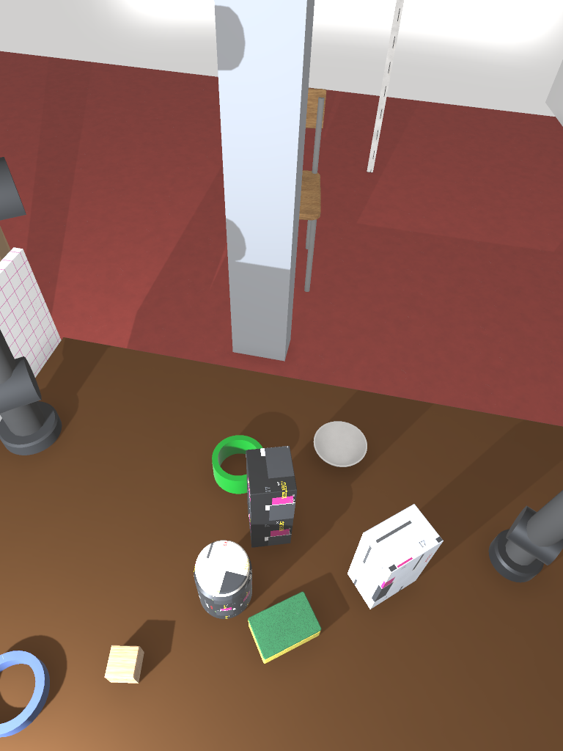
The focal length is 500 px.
Q1. From where this photo was taken, how far away is the block at (x=124, y=664)?
Options: 27.9 in | 44.0 in
A1. 27.9 in

Q2. From the camera's point of view, how much farther is the spot at pixel (x=465, y=321) than the box at (x=393, y=555)?
Options: 73.9 in | 146.9 in
A2. 73.9 in

Q3. Need to know if the sponge at (x=284, y=626) is further from the camera than the bowl at (x=340, y=444).
Options: Yes | No
A3. No

Q4. What's the depth to the spot at pixel (x=32, y=409)?
Options: 17.8 in | 74.8 in | 36.5 in
A4. 36.5 in

Q5. Which is closer: the spot at pixel (x=39, y=444), the spot at pixel (x=237, y=11)?
Options: the spot at pixel (x=39, y=444) | the spot at pixel (x=237, y=11)
A5. the spot at pixel (x=39, y=444)

Q6. What is the distance between the camera and the spot at pixel (x=535, y=500)?
Options: 77.4 in | 37.1 in
A6. 37.1 in

Q7. Estimate depth: the spot at pixel (x=113, y=647).
Options: 28.4 in | 13.8 in | 19.8 in | 40.8 in
A7. 28.4 in

